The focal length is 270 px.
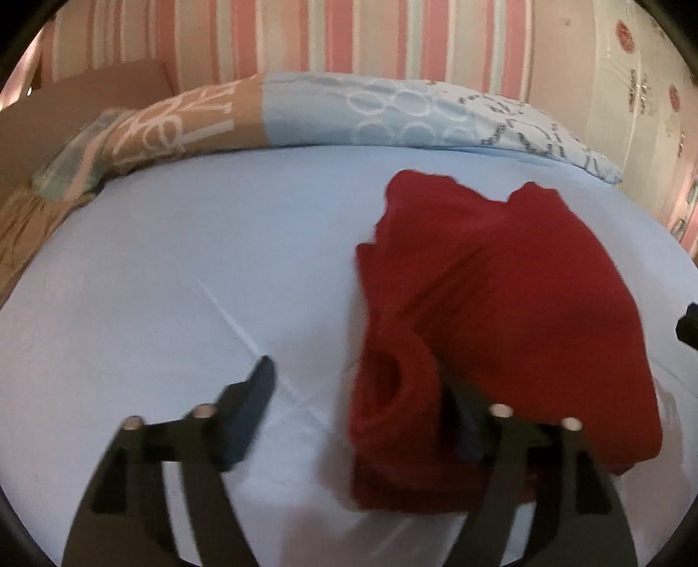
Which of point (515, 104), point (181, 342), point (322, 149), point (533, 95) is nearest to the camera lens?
point (181, 342)

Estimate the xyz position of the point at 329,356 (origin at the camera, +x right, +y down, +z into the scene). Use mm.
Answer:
(-13, 46, 173)

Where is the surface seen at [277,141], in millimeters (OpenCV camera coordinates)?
(-162, -327, 527)

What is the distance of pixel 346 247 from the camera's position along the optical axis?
0.260 meters

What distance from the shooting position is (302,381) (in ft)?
0.522

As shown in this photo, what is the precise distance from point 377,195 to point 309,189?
0.096 meters

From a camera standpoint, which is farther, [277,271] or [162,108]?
[162,108]

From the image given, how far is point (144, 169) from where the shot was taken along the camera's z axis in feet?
1.813

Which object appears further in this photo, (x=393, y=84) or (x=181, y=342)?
(x=393, y=84)

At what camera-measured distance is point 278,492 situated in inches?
4.23

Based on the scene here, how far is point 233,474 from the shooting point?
0.111 meters

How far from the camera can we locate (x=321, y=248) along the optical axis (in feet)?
0.850

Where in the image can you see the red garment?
[501,297]

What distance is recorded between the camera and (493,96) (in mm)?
670

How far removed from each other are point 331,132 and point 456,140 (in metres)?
0.287

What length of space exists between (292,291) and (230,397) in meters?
0.144

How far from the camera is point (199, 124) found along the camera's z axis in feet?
1.572

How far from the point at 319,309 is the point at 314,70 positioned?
150.0cm
